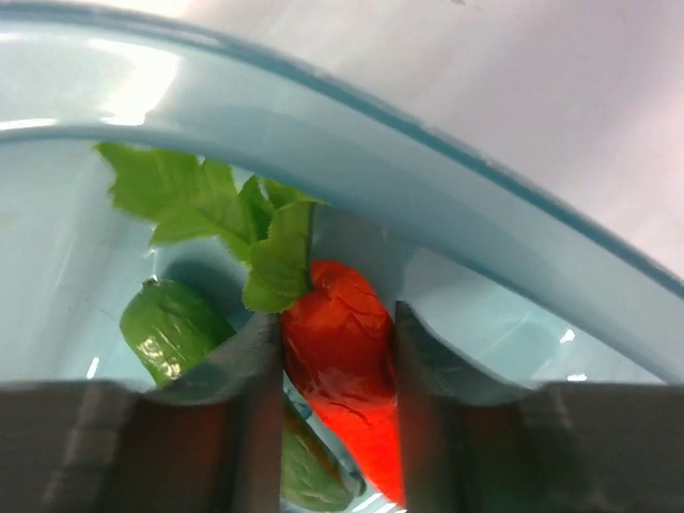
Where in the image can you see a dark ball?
not found
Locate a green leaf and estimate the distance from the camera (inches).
(208,198), 4.5 inches
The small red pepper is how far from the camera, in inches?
4.6 inches
